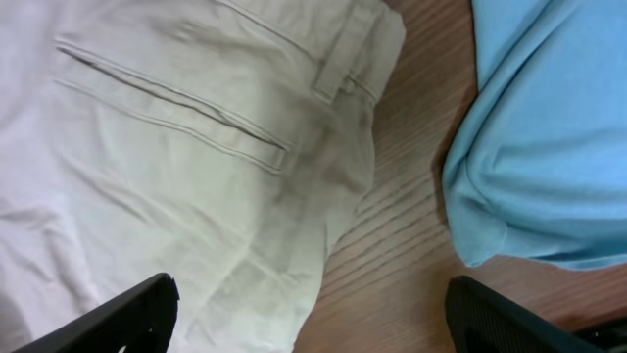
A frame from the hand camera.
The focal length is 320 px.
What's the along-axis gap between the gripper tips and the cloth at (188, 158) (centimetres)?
13.0 centimetres
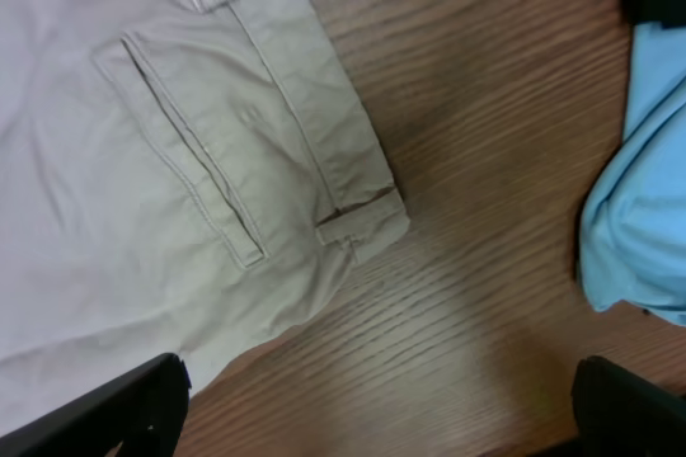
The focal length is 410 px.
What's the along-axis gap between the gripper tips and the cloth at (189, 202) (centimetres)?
16.5 centimetres
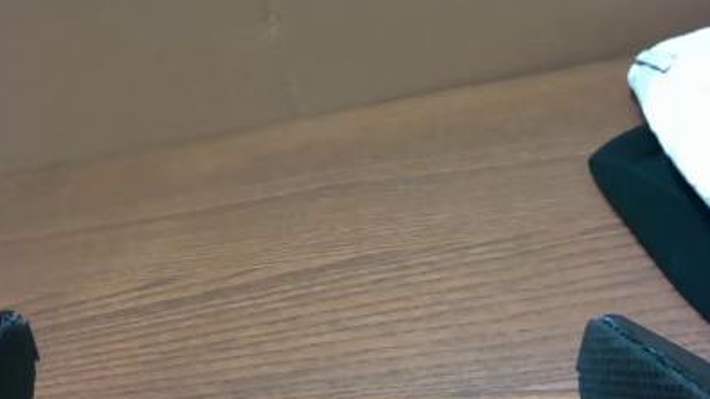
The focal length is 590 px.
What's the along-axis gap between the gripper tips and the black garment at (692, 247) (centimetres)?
19.8 centimetres
